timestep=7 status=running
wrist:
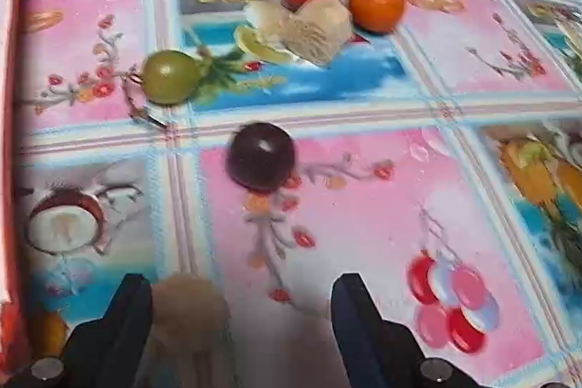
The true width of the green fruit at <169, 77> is 27 millimeters.
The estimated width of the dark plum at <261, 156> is 27 millimeters.
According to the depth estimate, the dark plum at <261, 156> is 162 millimeters from the camera.
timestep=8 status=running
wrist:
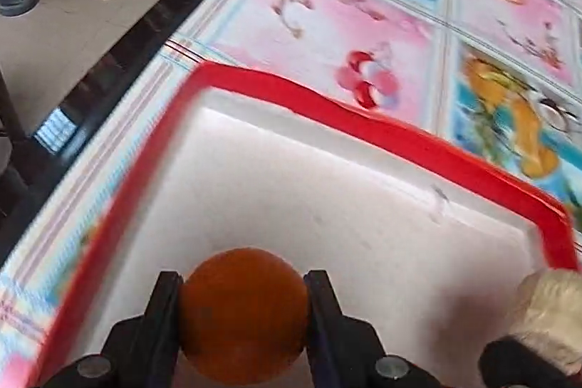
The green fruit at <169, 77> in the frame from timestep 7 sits 190 millimeters from the camera.
